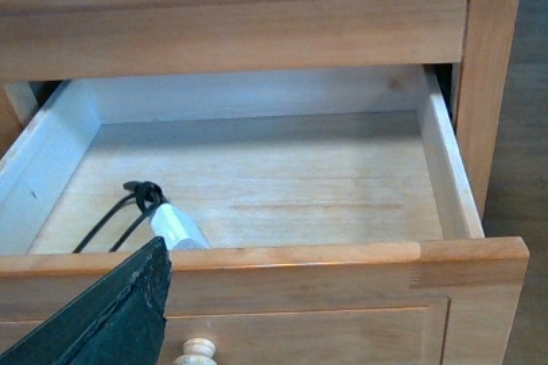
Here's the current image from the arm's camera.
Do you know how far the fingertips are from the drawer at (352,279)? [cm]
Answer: Measured at the fingertips, my distance to the drawer at (352,279) is 19.0 cm.
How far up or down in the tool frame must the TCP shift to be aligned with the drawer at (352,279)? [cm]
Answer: The TCP, moving up or down in the tool frame to center on the drawer at (352,279), needs to go 14.0 cm down.
